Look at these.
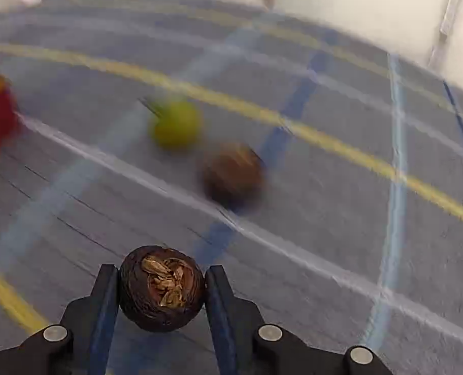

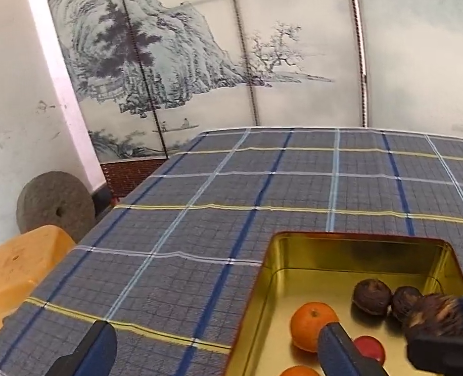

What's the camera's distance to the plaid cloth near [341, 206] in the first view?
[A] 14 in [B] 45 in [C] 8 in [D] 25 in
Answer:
C
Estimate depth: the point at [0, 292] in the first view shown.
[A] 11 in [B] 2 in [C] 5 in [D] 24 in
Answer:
C
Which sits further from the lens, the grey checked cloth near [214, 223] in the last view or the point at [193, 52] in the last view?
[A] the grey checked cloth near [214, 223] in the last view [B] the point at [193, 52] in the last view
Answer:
B
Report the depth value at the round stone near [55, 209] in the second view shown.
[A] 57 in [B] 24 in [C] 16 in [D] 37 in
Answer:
A
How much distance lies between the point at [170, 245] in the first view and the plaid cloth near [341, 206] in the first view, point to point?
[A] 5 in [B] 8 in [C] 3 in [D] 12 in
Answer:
A
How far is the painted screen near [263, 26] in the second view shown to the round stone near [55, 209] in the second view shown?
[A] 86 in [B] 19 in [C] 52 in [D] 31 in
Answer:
C
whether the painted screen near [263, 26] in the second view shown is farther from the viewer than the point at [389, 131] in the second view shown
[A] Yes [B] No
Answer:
A
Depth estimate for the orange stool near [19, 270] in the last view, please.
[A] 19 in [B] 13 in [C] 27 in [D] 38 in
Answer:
C
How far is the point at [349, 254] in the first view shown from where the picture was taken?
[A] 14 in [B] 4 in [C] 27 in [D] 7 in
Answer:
D
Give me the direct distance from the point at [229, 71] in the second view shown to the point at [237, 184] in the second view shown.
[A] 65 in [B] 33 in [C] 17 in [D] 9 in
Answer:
B
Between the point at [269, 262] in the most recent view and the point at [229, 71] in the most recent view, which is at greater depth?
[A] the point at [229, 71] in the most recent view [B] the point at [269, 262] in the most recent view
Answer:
A
